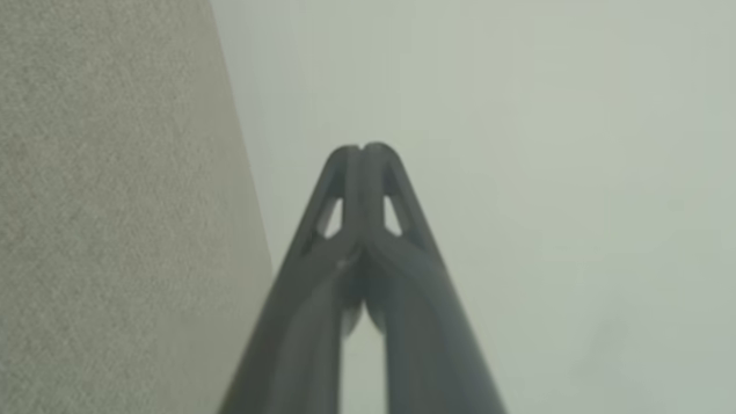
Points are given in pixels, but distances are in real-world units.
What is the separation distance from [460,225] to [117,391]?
585mm

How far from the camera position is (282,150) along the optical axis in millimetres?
722

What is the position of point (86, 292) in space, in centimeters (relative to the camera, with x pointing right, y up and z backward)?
(-11.6, -3.4, -24.2)

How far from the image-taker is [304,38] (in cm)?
61.4

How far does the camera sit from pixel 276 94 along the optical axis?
66.5 centimetres

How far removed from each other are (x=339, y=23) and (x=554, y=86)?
10.25 inches

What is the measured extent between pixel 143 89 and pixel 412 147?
45.9cm

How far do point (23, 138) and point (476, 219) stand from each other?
2.137 ft

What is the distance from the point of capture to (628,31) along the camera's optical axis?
59.1cm

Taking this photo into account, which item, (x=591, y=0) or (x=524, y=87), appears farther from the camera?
(x=524, y=87)

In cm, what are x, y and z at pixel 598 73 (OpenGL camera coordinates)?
(26.4, 15.3, -62.9)

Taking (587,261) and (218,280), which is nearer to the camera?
(218,280)

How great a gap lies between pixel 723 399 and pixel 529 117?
0.604m

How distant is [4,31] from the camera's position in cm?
18.6

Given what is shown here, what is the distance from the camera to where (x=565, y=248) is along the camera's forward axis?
818 millimetres

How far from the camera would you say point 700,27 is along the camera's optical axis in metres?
0.582

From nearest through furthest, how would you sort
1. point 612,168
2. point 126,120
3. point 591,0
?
1. point 126,120
2. point 591,0
3. point 612,168

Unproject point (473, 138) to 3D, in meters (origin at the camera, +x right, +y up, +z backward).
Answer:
(0.131, 0.086, -0.698)

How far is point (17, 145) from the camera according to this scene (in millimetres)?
197

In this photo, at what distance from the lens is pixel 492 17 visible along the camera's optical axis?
58.8 centimetres

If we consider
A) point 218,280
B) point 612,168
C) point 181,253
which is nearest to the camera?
point 181,253

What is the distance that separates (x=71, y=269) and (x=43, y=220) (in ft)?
0.084
